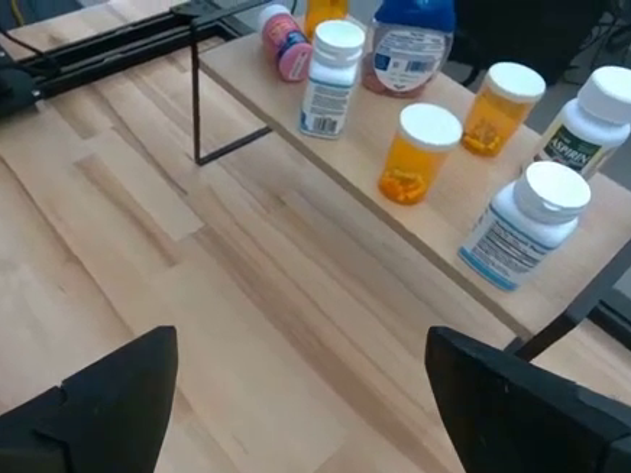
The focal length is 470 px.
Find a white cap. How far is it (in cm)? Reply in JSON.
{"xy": [618, 93], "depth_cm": 32.5}
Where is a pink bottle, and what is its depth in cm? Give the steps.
Pixel: (287, 45)
Endpoints: (268, 53), (301, 33)
Size in the image = sqrt((301 - 268)^2 + (53 - 33)^2) = 39 px
Actual size: about 3.8 cm
Depth = focal length * actual size / size in the image = 470 * 3.8 / 39 = 45.8 cm
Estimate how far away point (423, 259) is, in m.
0.53
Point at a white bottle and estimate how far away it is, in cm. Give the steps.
Pixel: (528, 222)
Endpoints: (477, 271), (575, 173)
Size in the image = sqrt((575 - 477)^2 + (271 - 173)^2) = 139 px
Actual size: about 8.8 cm
Depth = focal length * actual size / size in the image = 470 * 8.8 / 139 = 29.8 cm
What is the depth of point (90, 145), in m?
0.59
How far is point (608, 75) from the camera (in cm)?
33.6
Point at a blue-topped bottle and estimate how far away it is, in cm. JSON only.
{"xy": [413, 22], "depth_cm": 39.5}
